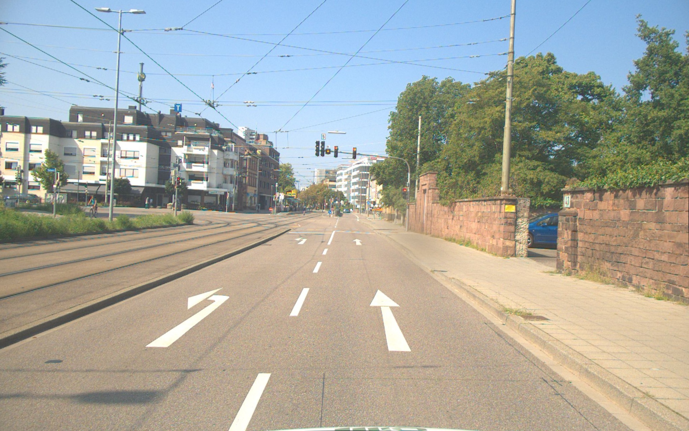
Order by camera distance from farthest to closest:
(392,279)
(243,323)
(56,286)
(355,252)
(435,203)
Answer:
(435,203), (355,252), (392,279), (56,286), (243,323)

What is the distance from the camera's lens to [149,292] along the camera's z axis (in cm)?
1096

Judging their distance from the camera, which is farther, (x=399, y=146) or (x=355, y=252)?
(x=399, y=146)

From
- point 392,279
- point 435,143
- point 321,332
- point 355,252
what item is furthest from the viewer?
point 435,143

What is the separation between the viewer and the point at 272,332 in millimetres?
7560

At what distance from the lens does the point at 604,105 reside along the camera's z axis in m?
42.3

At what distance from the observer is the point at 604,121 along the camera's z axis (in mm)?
41998

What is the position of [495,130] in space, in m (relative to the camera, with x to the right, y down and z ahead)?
(10.42, -5.60, 41.58)

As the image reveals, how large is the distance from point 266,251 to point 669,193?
14568mm

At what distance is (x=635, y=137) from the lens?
129 ft

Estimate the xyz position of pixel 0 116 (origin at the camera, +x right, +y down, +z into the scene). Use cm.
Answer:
(-2929, -764, 4848)

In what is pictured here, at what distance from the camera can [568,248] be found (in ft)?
47.1

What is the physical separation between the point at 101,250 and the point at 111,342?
40.5 feet

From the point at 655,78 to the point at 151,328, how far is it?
38081mm

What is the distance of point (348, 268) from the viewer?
15.8 m

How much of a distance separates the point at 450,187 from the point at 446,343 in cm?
2271

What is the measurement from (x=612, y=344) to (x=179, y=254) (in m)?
14.4

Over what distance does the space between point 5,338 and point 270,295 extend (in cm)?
469

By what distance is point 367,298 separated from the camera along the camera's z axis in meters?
10.4

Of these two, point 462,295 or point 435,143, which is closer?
point 462,295

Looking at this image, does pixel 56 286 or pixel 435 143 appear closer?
pixel 56 286

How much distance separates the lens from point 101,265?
14.3m

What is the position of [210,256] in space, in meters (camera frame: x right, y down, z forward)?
(-4.26, 1.31, 17.70)
